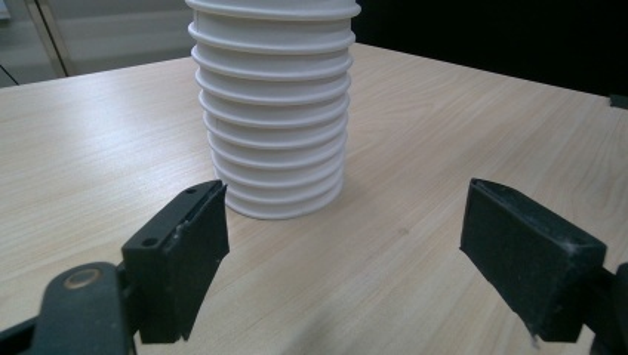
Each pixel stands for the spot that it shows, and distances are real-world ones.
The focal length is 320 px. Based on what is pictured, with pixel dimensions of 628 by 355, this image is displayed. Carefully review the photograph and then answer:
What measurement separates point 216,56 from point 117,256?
0.12m

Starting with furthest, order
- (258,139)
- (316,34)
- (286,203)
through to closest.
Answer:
1. (286,203)
2. (258,139)
3. (316,34)

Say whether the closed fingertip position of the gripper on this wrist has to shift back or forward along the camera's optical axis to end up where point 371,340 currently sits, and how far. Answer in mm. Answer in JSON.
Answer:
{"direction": "forward", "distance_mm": 20}

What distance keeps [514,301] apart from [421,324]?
0.237 feet

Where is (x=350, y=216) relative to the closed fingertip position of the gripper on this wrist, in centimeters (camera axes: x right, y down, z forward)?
(1.3, 1.6, 8.4)

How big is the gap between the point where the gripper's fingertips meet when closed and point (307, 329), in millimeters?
63

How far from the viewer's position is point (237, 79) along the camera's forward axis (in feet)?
0.50

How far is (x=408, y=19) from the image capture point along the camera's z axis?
0.64 metres

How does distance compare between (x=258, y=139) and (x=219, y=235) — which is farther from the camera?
(x=258, y=139)

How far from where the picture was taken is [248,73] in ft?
0.48

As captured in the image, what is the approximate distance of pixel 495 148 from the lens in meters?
0.27

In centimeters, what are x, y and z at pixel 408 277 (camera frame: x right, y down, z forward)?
(4.7, 5.0, 16.1)

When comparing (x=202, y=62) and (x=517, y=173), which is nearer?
(x=202, y=62)

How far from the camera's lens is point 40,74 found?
3.910 feet

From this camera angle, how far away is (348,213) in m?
0.20

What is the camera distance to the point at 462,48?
23.56 inches

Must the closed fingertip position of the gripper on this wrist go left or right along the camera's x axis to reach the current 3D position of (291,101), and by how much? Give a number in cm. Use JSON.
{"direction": "left", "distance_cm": 2.1}

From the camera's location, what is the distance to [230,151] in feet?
0.58

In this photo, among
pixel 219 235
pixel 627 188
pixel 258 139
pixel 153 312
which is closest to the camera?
pixel 153 312

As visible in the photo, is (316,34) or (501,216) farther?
(316,34)

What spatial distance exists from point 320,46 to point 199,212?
100 millimetres

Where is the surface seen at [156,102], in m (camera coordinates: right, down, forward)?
(-0.169, -0.080, 0.342)

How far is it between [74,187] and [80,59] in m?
1.37

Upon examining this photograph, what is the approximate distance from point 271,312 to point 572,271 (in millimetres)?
114

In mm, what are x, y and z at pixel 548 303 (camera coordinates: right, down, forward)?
(49, 26, 66)

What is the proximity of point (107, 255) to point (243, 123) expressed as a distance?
0.10 meters

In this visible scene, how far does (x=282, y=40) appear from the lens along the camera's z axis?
5.48 inches
